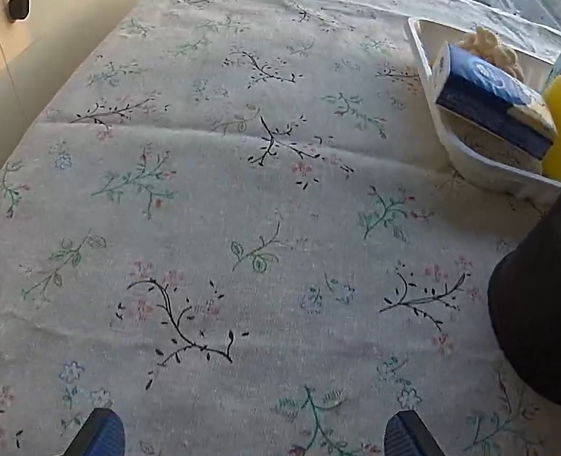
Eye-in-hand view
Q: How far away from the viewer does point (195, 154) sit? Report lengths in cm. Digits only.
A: 23.0
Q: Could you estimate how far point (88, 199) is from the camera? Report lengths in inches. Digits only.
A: 8.0
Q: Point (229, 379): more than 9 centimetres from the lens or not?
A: Yes
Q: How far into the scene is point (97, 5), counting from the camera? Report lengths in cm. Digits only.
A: 44.9
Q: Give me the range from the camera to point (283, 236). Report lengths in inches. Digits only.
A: 7.9
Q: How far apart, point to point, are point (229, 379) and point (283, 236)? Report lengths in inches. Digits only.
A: 2.9
